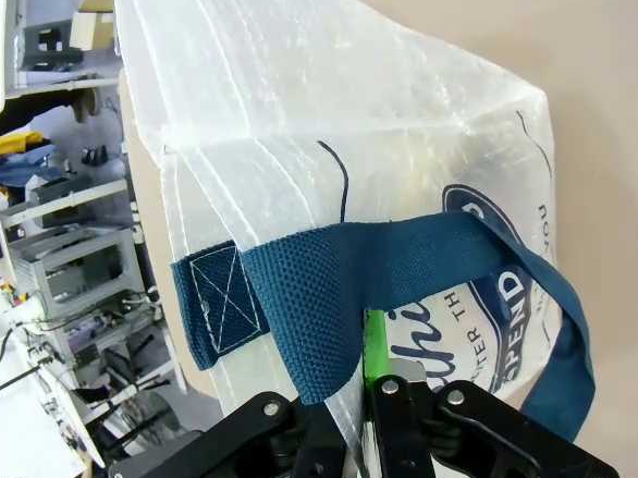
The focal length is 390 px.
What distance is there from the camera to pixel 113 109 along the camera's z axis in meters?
2.218

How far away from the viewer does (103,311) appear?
2.204 m

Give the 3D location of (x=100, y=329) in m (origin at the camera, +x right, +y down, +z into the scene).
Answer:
(-1.355, 0.552, 2.143)

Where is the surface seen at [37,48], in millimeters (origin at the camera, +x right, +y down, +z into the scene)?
(-1992, -1362, 2045)

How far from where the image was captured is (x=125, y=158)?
2266mm

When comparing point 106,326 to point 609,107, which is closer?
point 609,107

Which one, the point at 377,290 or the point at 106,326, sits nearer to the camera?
the point at 377,290

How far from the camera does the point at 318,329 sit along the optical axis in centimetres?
10.1

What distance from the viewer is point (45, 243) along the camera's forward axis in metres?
2.127

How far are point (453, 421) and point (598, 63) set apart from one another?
1.037 feet

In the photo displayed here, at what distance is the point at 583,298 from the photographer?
0.303 m

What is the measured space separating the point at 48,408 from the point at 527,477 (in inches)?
113.73

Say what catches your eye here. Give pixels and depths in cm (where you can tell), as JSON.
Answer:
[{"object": "navy handle", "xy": [333, 285], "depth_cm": 10.7}, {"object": "oval logo", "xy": [497, 318]}]

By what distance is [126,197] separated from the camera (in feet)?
7.647

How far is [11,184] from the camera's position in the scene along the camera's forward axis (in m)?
2.349

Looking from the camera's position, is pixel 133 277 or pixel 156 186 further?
pixel 133 277

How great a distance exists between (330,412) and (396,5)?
13.96 inches

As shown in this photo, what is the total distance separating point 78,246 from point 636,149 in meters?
2.394
